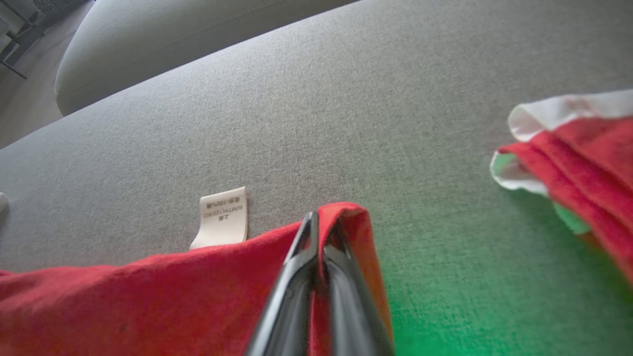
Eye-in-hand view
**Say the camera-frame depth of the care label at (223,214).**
roughly 13.2 centimetres

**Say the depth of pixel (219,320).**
roughly 10.1 centimetres

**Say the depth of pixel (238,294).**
roughly 10.3 centimetres

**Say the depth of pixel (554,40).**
roughly 13.5 centimetres

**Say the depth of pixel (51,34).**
roughly 167.1 centimetres

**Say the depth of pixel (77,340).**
roughly 10.8 centimetres

